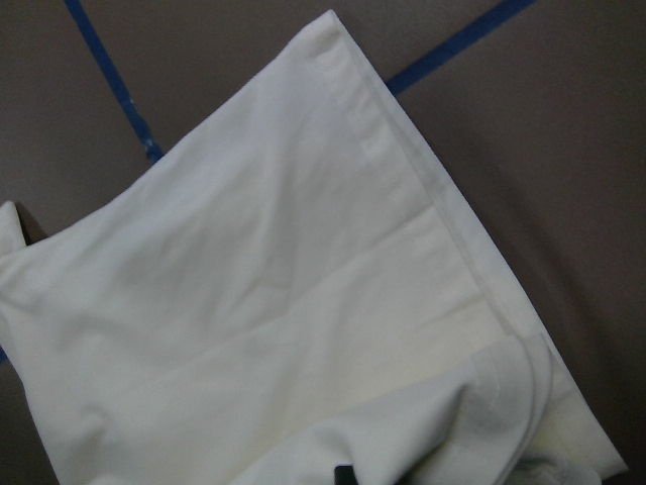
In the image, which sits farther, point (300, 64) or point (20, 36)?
point (20, 36)

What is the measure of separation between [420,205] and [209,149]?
0.132 meters

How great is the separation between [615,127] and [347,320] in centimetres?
17.0

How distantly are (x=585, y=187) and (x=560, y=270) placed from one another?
0.044 m

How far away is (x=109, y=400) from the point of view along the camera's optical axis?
0.313m

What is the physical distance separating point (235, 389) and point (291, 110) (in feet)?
0.565

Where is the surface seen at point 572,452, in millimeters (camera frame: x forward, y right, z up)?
(224, 120, -102)

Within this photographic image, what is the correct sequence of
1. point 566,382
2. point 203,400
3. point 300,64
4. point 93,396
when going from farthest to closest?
point 93,396, point 203,400, point 300,64, point 566,382

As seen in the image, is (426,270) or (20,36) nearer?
(426,270)

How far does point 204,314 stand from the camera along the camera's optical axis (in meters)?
0.291

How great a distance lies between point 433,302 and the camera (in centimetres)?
25.4

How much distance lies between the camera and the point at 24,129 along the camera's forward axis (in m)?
0.332

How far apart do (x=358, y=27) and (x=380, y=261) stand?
13.3cm

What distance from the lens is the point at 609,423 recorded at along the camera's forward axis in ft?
0.773

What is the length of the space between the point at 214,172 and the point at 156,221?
50 millimetres

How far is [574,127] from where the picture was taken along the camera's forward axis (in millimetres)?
236

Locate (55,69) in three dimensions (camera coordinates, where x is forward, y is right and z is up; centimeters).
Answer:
(32.4, -18.8, 12.0)

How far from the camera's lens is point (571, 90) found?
23.7 centimetres

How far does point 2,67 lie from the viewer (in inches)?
13.25

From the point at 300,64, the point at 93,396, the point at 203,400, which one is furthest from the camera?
the point at 93,396

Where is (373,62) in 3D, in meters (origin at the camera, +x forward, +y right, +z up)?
(0.263, 0.028, 0.101)

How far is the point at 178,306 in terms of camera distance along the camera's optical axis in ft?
0.968

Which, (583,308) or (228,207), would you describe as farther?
(228,207)
